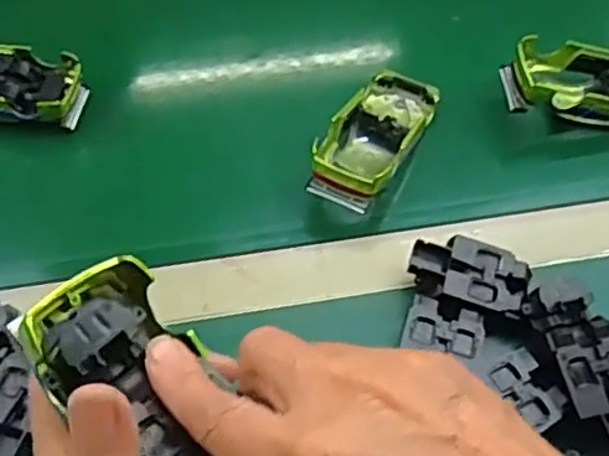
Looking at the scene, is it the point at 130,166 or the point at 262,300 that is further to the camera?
the point at 130,166

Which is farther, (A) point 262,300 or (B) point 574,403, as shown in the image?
(A) point 262,300

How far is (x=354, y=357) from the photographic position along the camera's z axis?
8.45 inches

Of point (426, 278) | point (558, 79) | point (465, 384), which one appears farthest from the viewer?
point (558, 79)

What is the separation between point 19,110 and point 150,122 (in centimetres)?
9.5

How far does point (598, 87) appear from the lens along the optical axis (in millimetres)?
540

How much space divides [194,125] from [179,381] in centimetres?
32.3

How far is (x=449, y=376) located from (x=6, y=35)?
0.54 m

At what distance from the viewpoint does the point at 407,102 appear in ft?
1.75

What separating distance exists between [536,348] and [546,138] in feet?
0.65

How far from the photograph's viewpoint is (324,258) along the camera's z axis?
46.2cm

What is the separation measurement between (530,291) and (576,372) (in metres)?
0.05

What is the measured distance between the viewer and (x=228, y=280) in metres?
0.44

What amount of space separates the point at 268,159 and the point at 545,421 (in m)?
0.26

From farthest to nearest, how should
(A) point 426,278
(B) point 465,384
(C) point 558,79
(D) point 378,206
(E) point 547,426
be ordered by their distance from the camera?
(C) point 558,79, (D) point 378,206, (A) point 426,278, (E) point 547,426, (B) point 465,384

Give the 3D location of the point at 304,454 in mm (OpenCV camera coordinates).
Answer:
(0, 60, 189)

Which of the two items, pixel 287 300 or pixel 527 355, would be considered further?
pixel 287 300

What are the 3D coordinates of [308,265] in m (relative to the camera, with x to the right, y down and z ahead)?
(0.002, 0.024, 0.454)

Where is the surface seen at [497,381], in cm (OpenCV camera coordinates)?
(10.5, 8.3, 38.7)

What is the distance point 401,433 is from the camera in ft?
0.63

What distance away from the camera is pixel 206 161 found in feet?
1.73

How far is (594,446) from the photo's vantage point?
37.1cm

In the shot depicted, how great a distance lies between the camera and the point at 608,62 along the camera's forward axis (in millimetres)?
546
